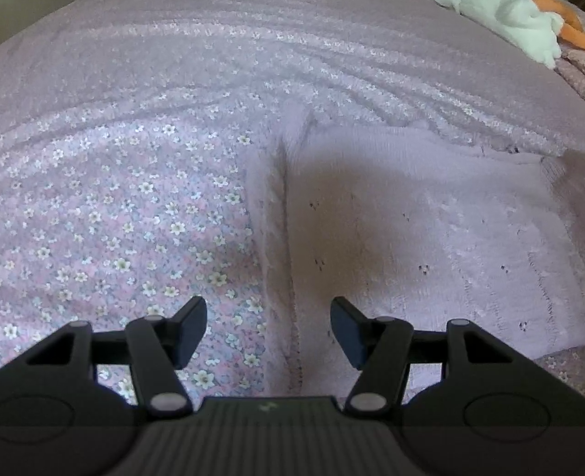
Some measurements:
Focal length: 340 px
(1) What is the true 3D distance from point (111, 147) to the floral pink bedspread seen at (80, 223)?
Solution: 8.7 cm
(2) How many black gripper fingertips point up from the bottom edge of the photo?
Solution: There are four black fingertips.
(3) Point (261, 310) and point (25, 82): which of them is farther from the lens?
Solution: point (25, 82)
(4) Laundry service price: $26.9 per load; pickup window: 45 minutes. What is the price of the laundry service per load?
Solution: The laundry service costs $26.9 per load.
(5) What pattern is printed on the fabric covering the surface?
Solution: Small scattered flowers
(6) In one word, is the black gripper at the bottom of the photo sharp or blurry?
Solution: Blurry
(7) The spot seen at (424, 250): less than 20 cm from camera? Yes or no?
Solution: no
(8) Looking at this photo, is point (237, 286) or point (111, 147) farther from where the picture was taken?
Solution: point (111, 147)
